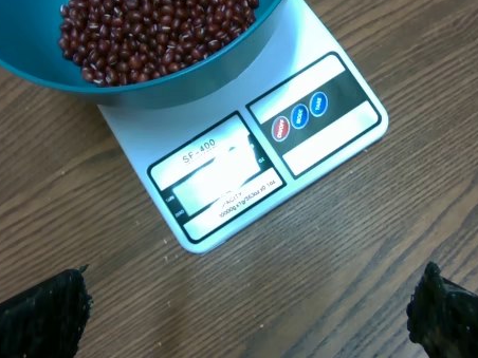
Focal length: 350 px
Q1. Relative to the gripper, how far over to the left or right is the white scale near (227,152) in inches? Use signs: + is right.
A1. -0.7

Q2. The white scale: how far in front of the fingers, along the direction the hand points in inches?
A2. 4.9

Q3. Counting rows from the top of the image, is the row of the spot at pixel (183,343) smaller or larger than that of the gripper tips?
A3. larger

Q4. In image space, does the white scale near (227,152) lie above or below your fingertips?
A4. above

